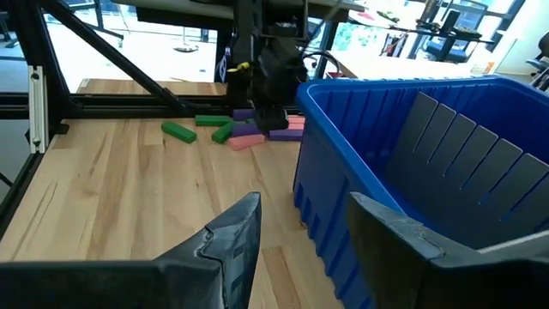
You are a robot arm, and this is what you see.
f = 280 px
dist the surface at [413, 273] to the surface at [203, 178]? The distance is about 459 mm.
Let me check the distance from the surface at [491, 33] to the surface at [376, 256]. approx 4791 mm
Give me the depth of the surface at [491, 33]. That's 3635 mm.
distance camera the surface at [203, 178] 491 mm from the camera.
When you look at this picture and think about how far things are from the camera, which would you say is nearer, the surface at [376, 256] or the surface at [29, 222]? The surface at [376, 256], by the look of it.
